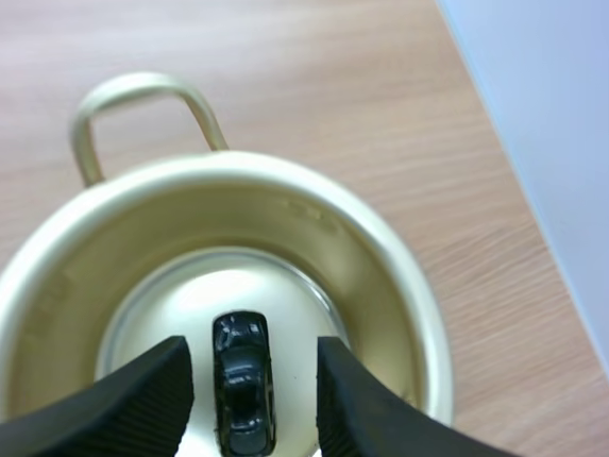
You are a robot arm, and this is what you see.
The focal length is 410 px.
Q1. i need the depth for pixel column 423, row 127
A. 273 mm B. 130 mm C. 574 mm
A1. A

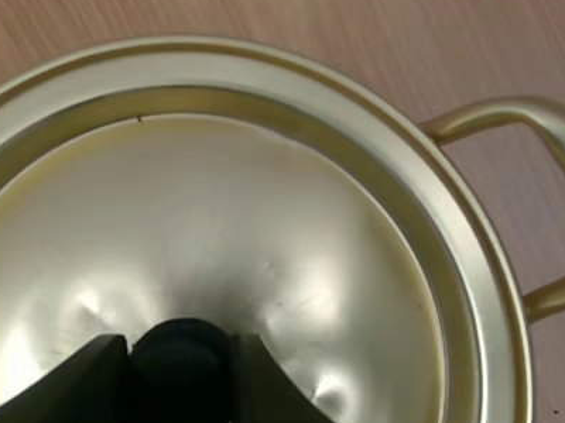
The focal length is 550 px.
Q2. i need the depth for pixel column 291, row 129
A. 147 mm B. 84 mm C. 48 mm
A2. A

